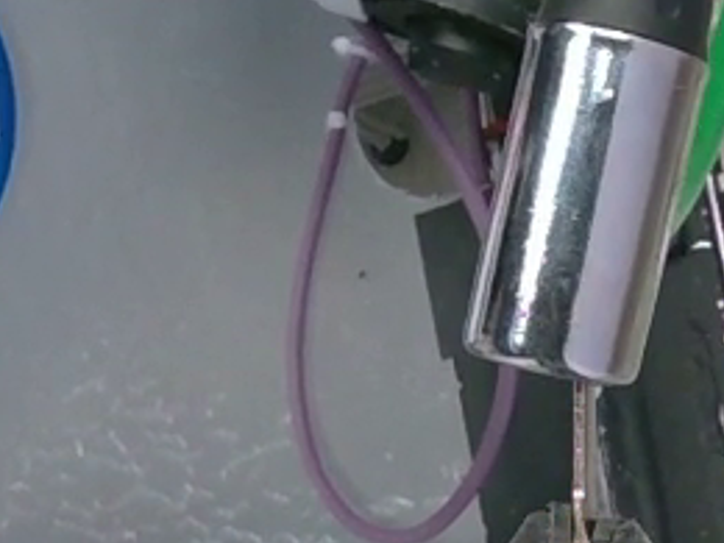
Q1. Out of pixel (639, 271) and pixel (260, 90), which one is the farther away?
A1. pixel (260, 90)

Q2. Checking: how far is pixel (413, 193) from my camera right now, in centimeters?
A2. 53.9

Q3. Which is at less depth: pixel (691, 82) or pixel (132, 68)?
A3. pixel (691, 82)

Q4. I want to know how far pixel (332, 452) is from the camera. Answer in centimeters.
A4. 54.0

